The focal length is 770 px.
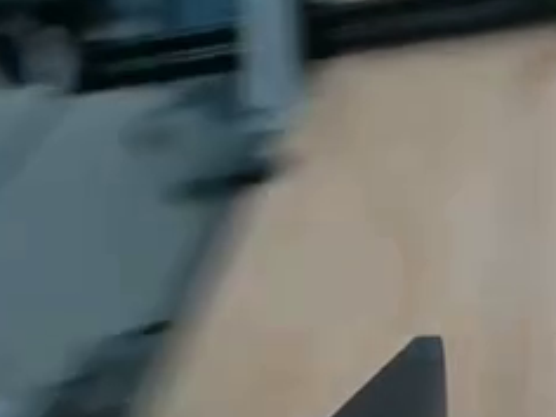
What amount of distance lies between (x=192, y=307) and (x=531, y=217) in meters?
0.219

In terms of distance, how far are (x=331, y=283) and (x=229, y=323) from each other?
65 mm

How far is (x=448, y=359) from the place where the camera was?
1.280 feet

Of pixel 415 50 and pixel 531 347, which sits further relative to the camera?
pixel 415 50

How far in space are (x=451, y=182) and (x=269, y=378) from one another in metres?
0.179

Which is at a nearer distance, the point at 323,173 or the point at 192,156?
the point at 323,173

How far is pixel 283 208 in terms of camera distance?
0.546m

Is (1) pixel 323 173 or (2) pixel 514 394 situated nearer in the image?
(2) pixel 514 394

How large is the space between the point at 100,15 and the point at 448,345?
532 millimetres

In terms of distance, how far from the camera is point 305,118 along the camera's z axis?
63.3cm

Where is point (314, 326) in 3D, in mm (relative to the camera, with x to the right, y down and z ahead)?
(22, 68, 445)

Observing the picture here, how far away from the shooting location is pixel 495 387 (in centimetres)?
36.6

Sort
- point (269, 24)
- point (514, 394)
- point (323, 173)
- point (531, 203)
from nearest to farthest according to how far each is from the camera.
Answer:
point (514, 394) → point (531, 203) → point (323, 173) → point (269, 24)

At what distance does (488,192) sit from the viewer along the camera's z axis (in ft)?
1.580

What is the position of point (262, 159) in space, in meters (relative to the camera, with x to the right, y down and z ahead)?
(-0.009, -0.037, 0.593)

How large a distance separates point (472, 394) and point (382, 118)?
0.278m

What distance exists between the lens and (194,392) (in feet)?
1.449

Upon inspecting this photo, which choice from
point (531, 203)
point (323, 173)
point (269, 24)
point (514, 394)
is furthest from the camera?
point (269, 24)

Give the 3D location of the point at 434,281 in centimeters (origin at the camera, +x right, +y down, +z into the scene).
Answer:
(9.1, 4.3, 43.8)

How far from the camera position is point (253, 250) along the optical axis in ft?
1.710

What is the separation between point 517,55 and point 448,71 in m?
0.057

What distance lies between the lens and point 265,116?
0.648 metres

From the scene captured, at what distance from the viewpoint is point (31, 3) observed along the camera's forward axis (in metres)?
0.771
